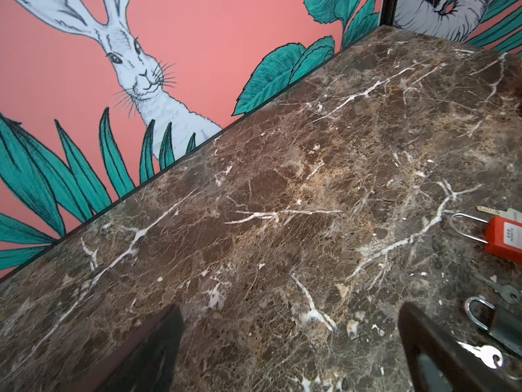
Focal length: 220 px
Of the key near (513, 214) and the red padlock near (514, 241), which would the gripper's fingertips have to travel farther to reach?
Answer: key
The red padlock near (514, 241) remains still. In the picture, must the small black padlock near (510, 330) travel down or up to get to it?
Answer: up
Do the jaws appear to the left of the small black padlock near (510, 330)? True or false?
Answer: true
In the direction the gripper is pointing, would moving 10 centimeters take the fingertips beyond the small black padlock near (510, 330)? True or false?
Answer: true
